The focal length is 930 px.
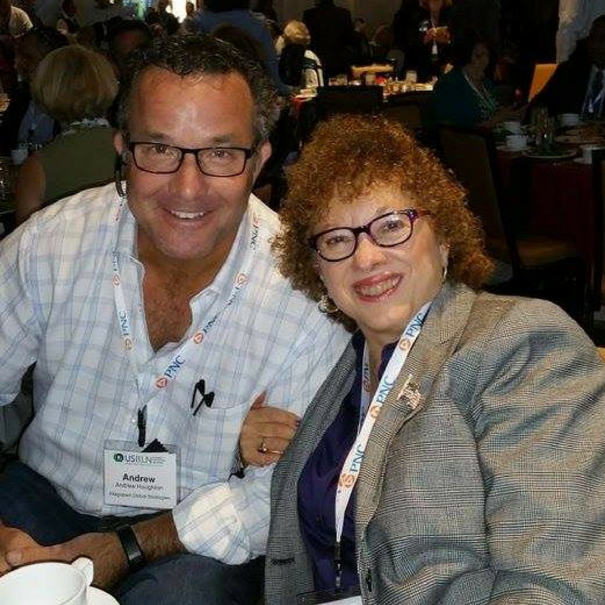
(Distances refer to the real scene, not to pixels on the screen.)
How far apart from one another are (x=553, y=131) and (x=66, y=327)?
3.94 meters

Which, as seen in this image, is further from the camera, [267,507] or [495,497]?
[267,507]

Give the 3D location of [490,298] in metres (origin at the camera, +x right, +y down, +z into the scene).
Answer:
(0.32, -0.01, 1.59)

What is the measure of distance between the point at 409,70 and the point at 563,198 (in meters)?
6.99

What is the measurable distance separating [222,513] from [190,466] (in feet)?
0.52

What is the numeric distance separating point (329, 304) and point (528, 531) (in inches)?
27.9

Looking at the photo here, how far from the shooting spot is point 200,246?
1912mm

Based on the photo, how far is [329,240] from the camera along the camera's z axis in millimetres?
1668

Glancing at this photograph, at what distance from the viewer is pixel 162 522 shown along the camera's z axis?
189cm

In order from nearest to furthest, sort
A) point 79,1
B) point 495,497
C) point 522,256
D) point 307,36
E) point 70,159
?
point 495,497
point 70,159
point 522,256
point 307,36
point 79,1

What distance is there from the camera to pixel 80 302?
2.01 m

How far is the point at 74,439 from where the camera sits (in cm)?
202

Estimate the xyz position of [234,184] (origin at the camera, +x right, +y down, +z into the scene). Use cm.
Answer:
(-14, -24, 187)

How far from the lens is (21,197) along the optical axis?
364 centimetres

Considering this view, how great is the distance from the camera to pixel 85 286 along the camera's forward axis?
6.62 feet

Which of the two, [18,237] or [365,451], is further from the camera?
[18,237]

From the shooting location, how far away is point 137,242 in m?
2.05

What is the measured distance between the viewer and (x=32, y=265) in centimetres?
205

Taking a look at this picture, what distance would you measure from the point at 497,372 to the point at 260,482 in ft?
2.15

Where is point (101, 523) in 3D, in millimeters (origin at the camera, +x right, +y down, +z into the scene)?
(-438, 482, 2035)

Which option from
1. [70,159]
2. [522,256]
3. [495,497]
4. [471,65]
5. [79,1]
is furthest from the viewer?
[79,1]

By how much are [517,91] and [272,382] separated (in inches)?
370

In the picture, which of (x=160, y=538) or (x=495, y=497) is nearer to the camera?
(x=495, y=497)
